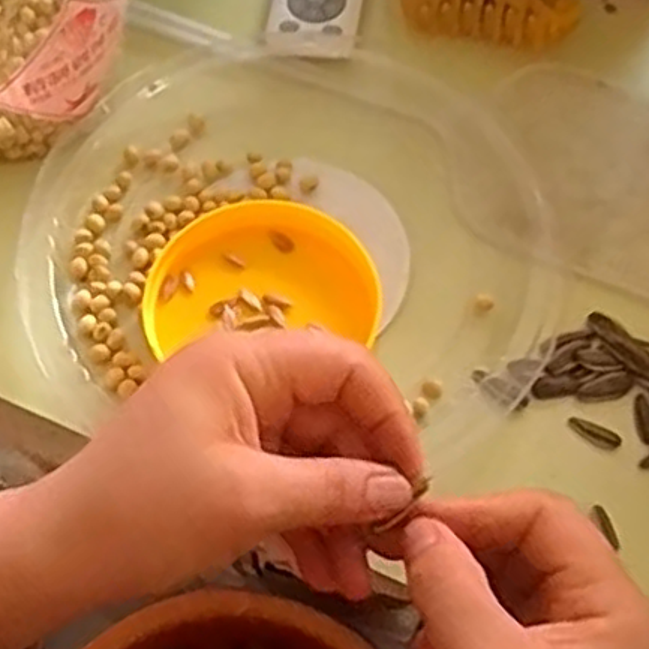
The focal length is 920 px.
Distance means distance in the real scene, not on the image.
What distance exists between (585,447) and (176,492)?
0.620 feet

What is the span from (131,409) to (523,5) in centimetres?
29.7

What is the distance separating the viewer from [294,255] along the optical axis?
415mm

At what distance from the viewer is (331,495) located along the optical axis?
28.3 cm

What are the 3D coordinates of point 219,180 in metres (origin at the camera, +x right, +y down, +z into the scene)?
(-0.051, -0.068, 0.439)

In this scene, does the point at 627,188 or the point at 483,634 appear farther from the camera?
the point at 627,188

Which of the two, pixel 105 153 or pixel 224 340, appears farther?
pixel 105 153

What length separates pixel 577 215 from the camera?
43.8 cm

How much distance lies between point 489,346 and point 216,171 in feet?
0.499

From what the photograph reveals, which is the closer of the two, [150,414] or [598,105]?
[150,414]

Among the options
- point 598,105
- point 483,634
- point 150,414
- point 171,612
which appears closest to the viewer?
point 483,634

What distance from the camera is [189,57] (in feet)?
1.477

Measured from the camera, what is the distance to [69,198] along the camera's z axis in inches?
16.71

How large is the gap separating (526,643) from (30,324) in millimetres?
248

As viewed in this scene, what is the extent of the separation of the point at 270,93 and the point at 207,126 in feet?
0.115

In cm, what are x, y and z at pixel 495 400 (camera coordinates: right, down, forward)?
(6.8, 3.1, 37.9)

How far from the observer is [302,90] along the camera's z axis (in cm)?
45.9

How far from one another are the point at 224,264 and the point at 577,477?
17.3cm

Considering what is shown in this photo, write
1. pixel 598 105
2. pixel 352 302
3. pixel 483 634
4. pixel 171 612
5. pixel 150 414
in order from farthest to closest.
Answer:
pixel 171 612
pixel 598 105
pixel 352 302
pixel 150 414
pixel 483 634

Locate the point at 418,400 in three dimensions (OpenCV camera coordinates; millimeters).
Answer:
(38, 32, 388)

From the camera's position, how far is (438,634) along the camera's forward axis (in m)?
0.261

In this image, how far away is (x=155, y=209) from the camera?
0.427 meters

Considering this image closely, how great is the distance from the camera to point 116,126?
44.7cm
